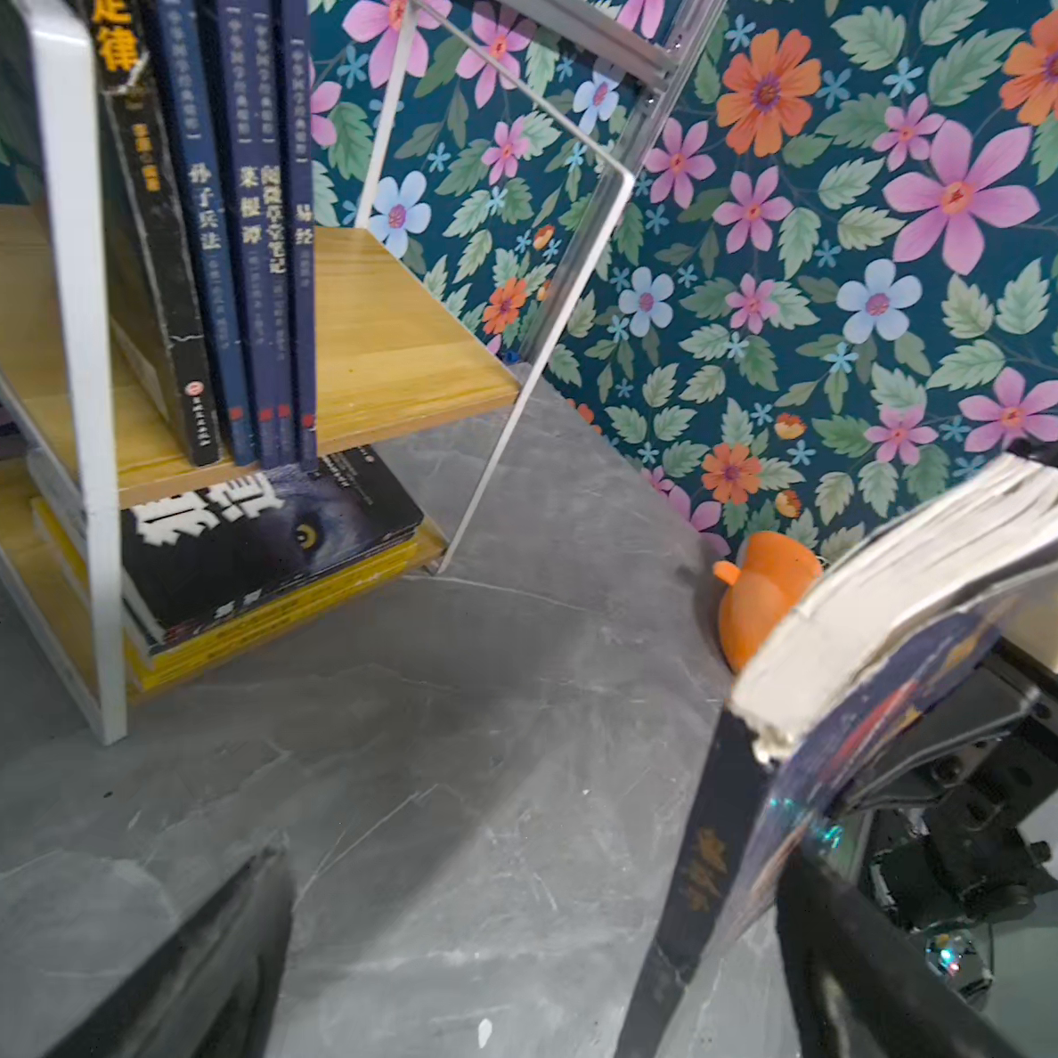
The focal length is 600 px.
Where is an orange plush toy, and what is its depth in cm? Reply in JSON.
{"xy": [779, 569], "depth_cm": 72.2}
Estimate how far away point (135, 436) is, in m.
0.263
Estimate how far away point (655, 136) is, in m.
0.801
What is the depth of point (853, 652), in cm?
11.2
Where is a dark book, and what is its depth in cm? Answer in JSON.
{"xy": [155, 328], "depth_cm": 21.3}
